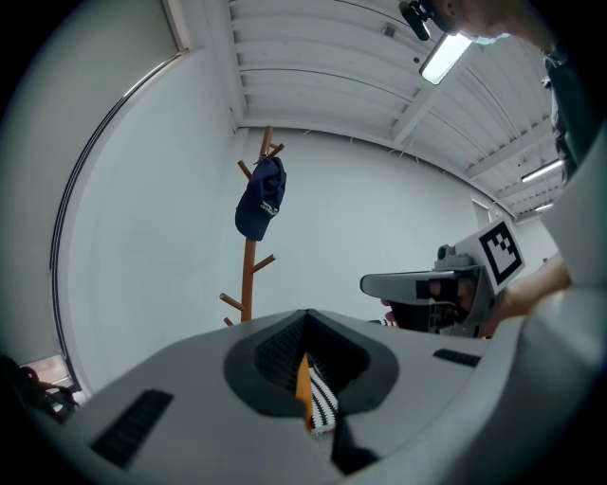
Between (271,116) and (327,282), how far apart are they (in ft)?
6.00

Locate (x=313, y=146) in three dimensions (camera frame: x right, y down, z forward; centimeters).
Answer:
(10.6, -109.0, 144.0)

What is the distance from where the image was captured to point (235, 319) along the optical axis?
1070 millimetres

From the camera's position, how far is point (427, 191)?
1544mm

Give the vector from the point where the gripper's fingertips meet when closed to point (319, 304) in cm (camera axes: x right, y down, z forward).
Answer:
(12.2, 48.9, 106.7)

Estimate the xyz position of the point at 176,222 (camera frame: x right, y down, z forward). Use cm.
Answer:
(-78.9, -12.5, 71.1)

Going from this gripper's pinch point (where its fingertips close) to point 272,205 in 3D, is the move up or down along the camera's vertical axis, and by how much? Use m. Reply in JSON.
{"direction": "up", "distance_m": 0.164}

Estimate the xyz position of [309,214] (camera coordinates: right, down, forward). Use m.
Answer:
(0.051, -0.257, 1.304)

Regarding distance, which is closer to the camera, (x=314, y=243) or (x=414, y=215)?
(x=314, y=243)

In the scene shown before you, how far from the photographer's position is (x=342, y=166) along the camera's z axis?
1.44 m

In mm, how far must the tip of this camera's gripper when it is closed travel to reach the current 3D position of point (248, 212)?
334

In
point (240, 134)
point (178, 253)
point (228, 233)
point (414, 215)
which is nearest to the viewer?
point (178, 253)

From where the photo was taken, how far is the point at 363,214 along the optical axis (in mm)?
1368

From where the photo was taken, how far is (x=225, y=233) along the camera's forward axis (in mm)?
1173

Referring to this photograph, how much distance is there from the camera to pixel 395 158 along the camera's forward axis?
1560 mm

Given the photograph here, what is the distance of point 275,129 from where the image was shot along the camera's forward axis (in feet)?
4.71

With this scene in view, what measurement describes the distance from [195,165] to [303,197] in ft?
3.09

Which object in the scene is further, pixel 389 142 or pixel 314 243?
pixel 389 142

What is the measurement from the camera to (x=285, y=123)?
1.30 m

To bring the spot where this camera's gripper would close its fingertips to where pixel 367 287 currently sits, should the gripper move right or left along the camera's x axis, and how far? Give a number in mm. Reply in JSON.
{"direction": "right", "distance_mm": 65}

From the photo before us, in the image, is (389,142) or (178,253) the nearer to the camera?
(178,253)

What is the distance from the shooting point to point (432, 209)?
150.4 cm

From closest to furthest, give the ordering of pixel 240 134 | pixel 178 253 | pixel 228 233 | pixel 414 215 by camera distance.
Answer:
pixel 178 253, pixel 228 233, pixel 240 134, pixel 414 215

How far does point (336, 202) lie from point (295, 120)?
1015 mm

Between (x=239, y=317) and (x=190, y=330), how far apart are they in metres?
0.41

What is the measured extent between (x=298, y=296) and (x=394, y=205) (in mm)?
1408

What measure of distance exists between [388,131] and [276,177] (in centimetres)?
196.8
